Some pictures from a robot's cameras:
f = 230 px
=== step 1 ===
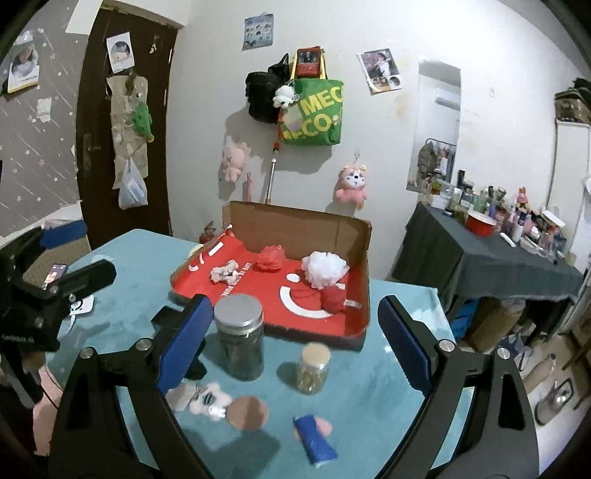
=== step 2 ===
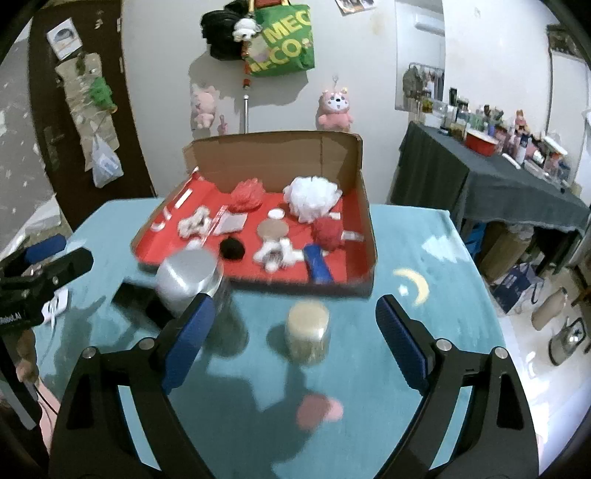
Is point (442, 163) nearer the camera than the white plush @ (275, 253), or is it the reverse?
The white plush @ (275, 253).
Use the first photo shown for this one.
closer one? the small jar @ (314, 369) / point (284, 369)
The small jar @ (314, 369).
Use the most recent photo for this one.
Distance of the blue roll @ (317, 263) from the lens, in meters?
0.308 m.
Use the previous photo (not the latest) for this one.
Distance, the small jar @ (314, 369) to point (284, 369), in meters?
0.088 m.
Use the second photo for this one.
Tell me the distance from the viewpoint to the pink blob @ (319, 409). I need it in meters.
0.177 m.
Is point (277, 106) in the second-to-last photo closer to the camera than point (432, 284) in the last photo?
Nope.
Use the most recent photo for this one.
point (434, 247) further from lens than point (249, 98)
Nope.
